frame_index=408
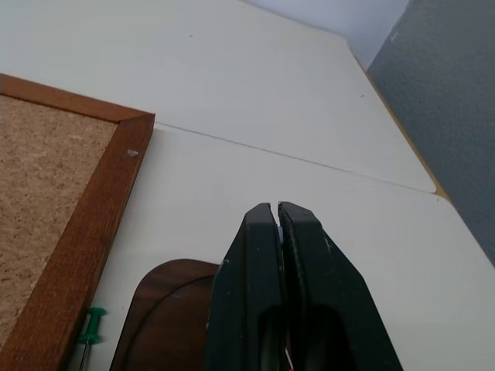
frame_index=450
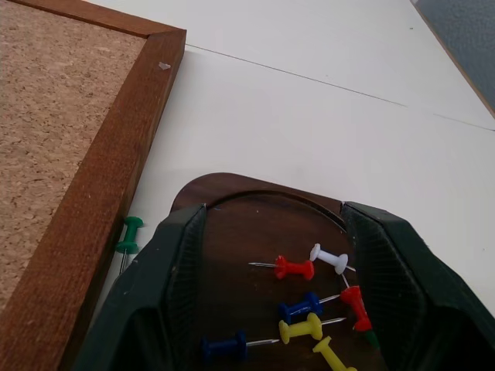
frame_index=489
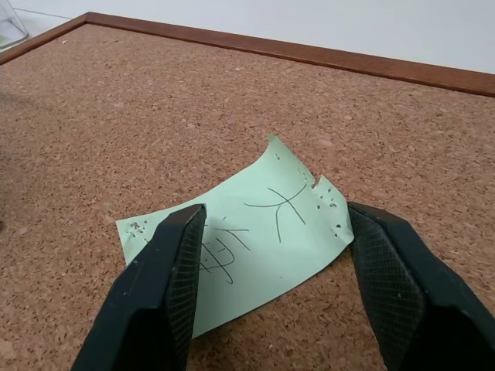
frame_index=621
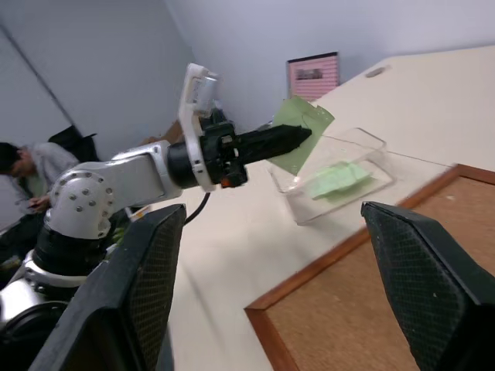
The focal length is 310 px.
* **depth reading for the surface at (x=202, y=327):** 31.4cm
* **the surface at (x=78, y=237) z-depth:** 26.3cm
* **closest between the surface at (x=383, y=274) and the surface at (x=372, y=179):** The surface at (x=383, y=274)
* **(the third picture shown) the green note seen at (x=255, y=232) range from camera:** 10.9cm
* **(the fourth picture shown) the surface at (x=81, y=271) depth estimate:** 27.3cm
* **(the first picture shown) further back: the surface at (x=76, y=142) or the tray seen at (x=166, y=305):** The surface at (x=76, y=142)
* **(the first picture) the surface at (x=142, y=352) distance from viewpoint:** 10.8cm
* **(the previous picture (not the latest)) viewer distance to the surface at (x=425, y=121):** 13.4cm
